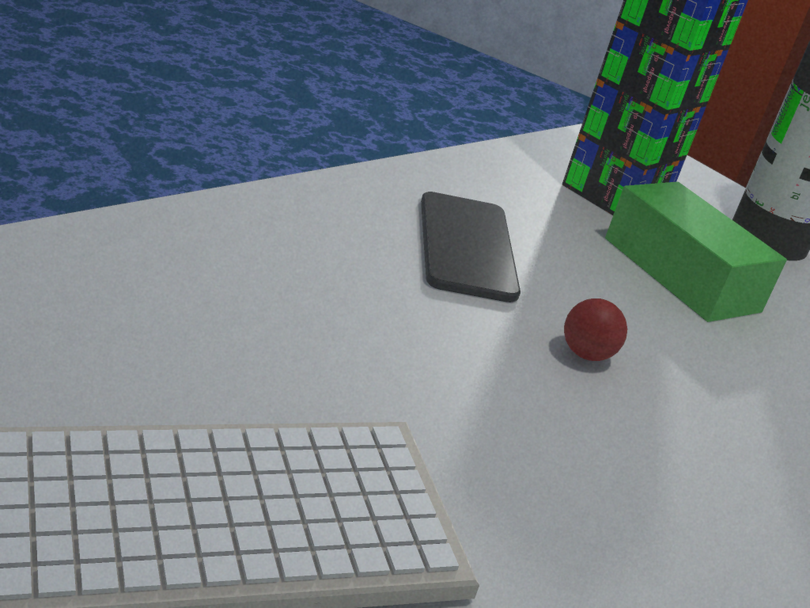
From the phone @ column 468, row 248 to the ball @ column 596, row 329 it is six inches.
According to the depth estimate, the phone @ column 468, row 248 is thirty-five inches from the camera.
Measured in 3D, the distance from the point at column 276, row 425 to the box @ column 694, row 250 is sixteen inches.
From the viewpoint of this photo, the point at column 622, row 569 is twenty-five inches away.
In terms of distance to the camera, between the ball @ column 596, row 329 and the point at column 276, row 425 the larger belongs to the ball @ column 596, row 329.
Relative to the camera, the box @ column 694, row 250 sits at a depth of thirty-five inches.
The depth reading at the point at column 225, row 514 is twenty-two inches.
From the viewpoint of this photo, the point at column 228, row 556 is twenty-one inches away.
